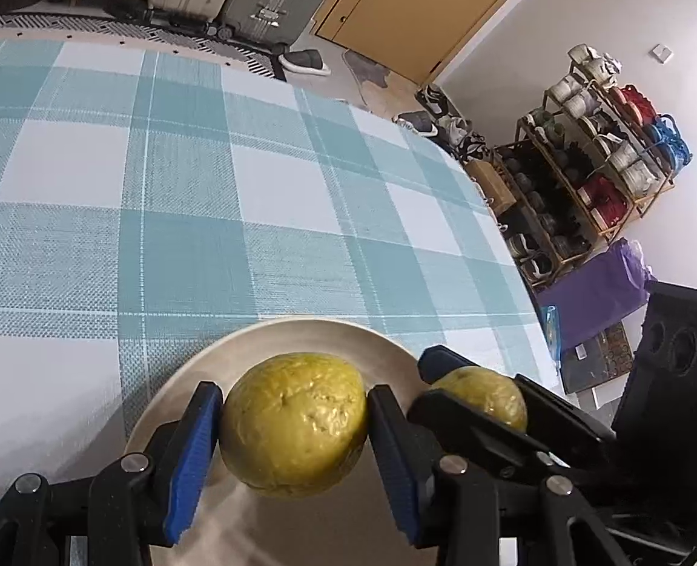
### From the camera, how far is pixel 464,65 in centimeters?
233

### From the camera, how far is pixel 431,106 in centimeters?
226

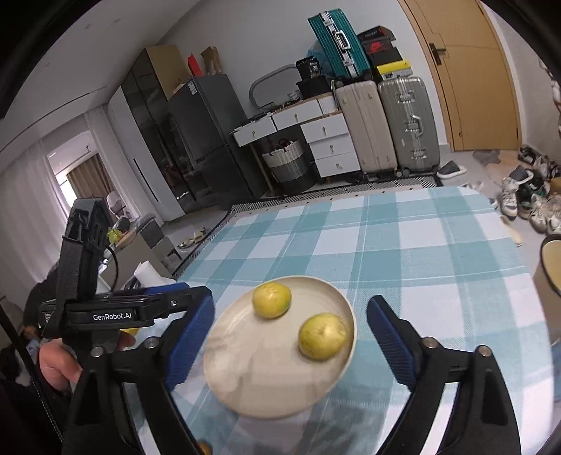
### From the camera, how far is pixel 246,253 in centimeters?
49

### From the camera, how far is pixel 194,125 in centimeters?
183

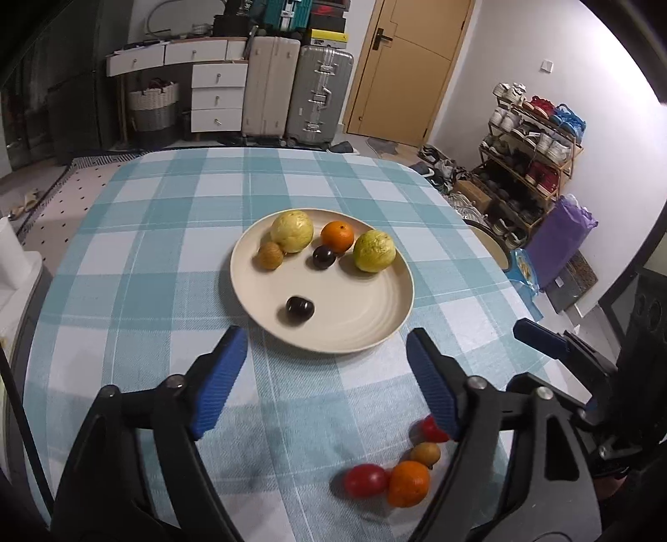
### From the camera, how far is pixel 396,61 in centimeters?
185

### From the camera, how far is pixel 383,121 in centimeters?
236

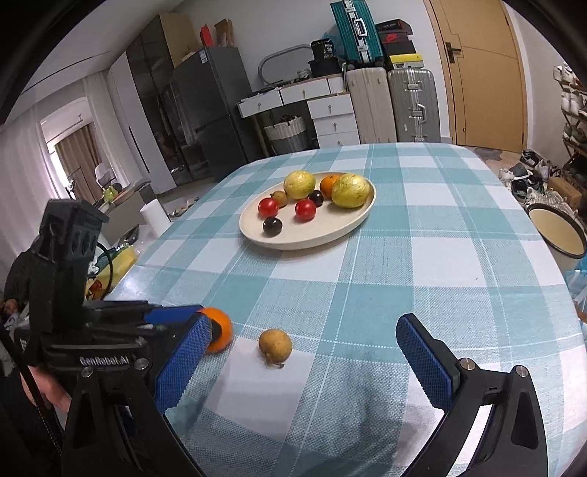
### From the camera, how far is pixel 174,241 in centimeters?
42

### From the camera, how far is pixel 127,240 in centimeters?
77

